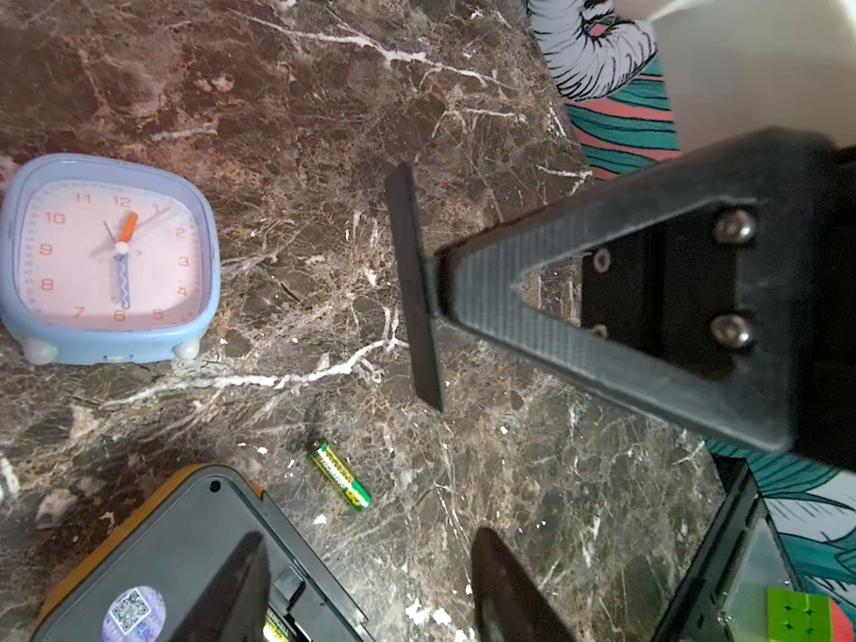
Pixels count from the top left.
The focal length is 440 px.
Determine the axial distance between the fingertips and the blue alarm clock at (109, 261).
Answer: I'd say 13.3 cm.
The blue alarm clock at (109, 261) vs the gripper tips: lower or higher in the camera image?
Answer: In the camera image, the blue alarm clock at (109, 261) appears higher than the gripper tips.
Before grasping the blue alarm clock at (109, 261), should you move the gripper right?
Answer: Nope
